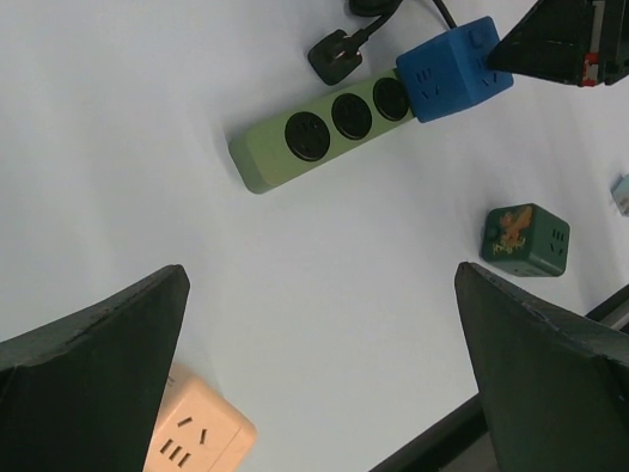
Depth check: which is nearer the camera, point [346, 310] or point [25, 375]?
point [25, 375]
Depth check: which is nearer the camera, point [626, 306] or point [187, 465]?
point [187, 465]
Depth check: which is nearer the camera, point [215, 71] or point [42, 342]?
point [42, 342]
